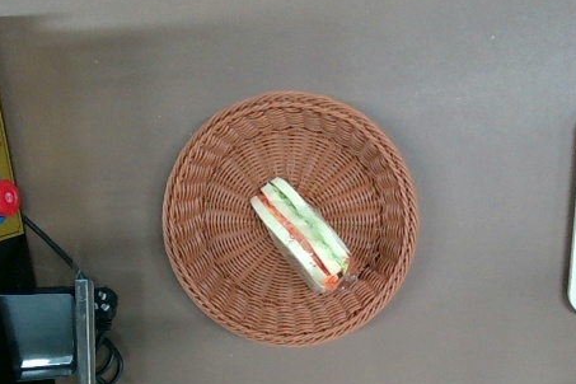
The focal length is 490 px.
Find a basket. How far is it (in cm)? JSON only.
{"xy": [215, 209], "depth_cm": 60.3}
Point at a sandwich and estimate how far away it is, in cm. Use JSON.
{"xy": [300, 235], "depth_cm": 52.7}
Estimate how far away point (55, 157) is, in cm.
60.2
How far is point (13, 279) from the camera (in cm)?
58.5
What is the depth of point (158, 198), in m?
0.61
